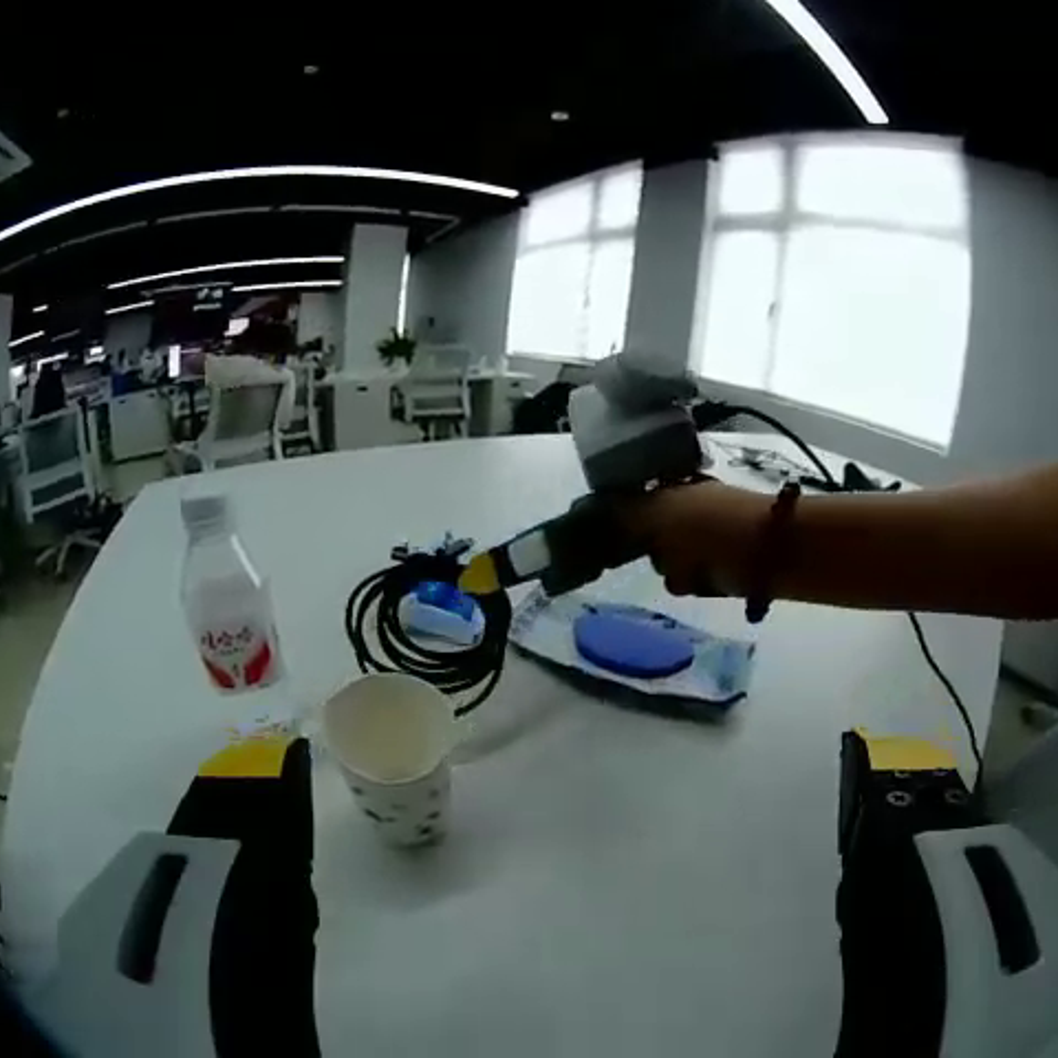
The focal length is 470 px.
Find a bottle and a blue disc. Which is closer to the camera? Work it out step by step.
Bottle: at (223, 589), depth: about 20.0 cm
Blue disc: at (627, 640), depth: about 40.0 cm
Compare the depths: 20.0 < 40.0
Closer: bottle
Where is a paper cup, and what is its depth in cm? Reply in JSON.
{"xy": [391, 728], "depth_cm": 21.3}
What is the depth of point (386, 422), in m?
3.029
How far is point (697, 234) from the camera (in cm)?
248.7
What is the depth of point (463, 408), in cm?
336.6
